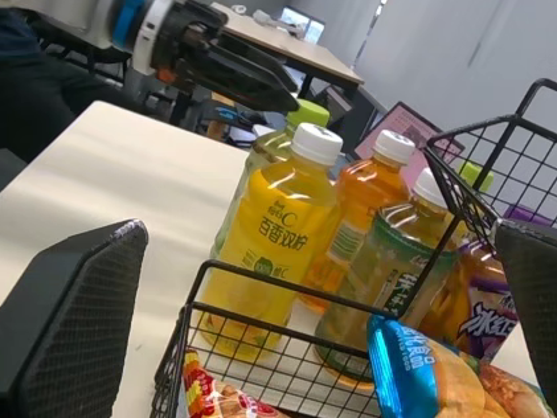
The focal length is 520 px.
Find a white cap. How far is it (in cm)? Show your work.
Pixel: (318, 144)
Opposite edges: (294, 135), (338, 152)
Size in pixels = sqrt((338 - 294)^2 + (152 - 135)^2) = 47 px
Actual size: about 3.0 cm
Distance from the camera = focal length * actual size / size in pixels = 520 * 3.0 / 47 = 33.2 cm
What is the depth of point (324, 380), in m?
0.360
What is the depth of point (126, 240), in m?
0.090
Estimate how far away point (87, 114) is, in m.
0.648
